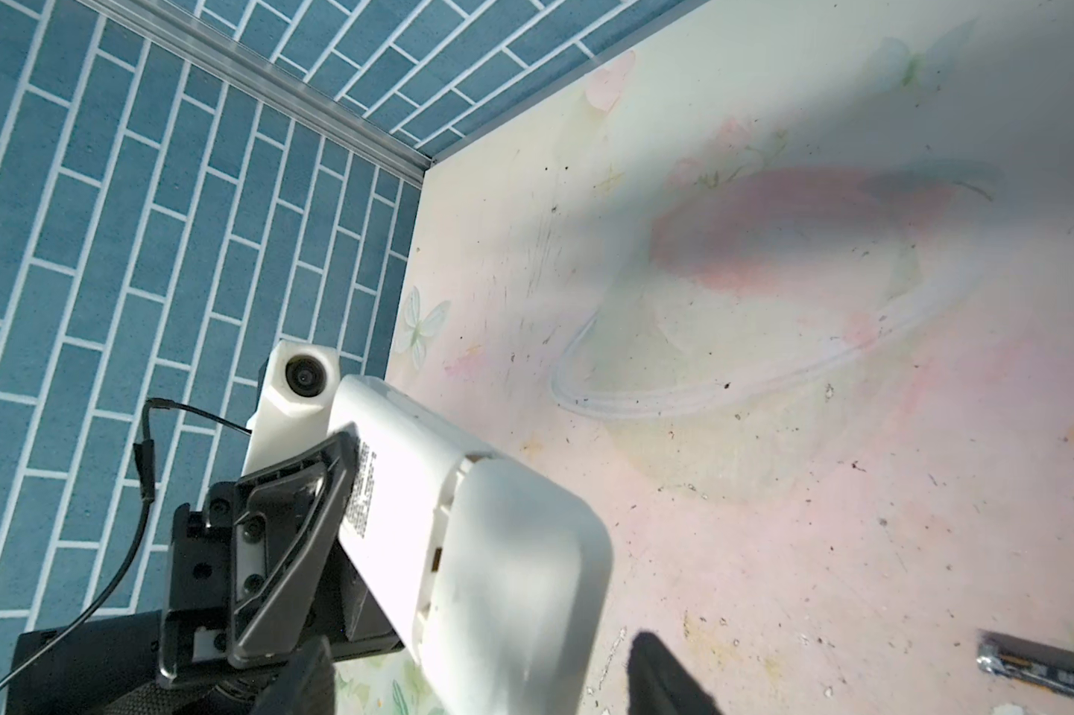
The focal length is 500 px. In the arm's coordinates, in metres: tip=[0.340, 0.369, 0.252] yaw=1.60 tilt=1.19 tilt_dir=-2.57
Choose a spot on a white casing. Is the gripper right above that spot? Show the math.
White casing: at (443, 524)
Going straight down, the gripper lands at: (491, 661)
Offset right in the picture ≈ -0.019 m
Offset up in the picture ≈ 0.028 m
Picture right, in the arm's axes = (cos(yaw), sin(yaw)) = (cos(1.60), sin(1.60)) = (-0.029, 1.000)
Picture up, in the arm's axes = (-sin(yaw), cos(yaw)) = (-1.000, -0.029)
Move = offset right · picture right + offset up · picture up = -0.019 · (-0.029, 1.000) + 0.028 · (-1.000, -0.029) = (-0.027, -0.020) m
Target = tip + move = (0.340, 0.369) + (-0.027, -0.020) = (0.313, 0.349) m
Length of the move = √((-0.027)² + (-0.020)²) = 0.034 m
Lined up (within 0.02 m)? 0.034 ≥ 0.02, so no
